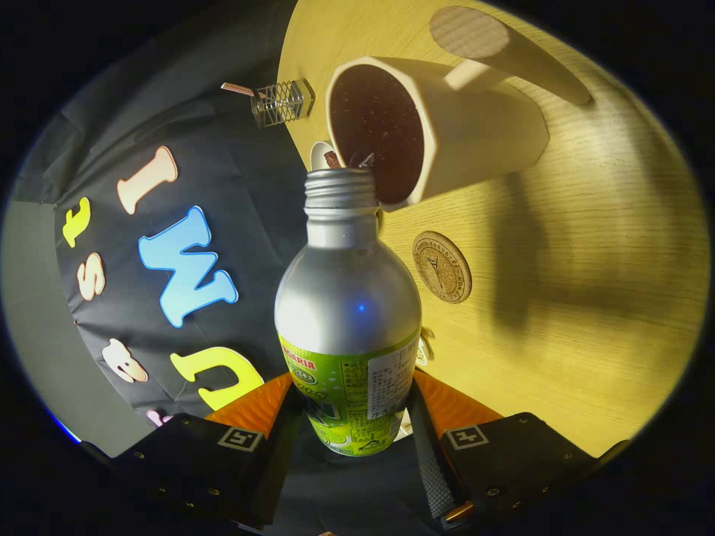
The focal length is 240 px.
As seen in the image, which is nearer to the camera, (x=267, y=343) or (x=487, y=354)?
(x=487, y=354)

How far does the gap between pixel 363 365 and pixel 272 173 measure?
2.322ft

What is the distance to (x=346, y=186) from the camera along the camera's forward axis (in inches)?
3.16

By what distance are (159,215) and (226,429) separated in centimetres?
81.1

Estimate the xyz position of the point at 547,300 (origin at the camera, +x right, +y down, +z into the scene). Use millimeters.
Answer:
(146, 27, 145)

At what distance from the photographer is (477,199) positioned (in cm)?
16.8

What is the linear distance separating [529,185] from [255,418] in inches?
8.27

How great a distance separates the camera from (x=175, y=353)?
0.600 m

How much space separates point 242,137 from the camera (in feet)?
1.959

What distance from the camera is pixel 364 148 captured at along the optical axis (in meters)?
0.115

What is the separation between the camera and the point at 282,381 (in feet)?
0.390

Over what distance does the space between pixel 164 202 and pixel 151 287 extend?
31.5 centimetres

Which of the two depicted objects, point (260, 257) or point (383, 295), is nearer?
point (383, 295)

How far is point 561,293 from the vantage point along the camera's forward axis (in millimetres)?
129

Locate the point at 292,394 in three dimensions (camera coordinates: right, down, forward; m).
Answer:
(-0.035, 0.077, 0.110)

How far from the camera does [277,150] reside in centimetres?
63.1

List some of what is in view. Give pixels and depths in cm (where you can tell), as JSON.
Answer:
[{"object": "small clear ribbed container", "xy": [281, 101]}, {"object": "cream faceted cup", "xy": [438, 135]}, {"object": "round cork coaster", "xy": [442, 266], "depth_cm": 25.1}, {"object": "silver bottle", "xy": [348, 298], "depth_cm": 8.0}, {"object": "wooden table", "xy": [579, 298]}]

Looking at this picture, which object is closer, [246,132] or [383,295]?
[383,295]
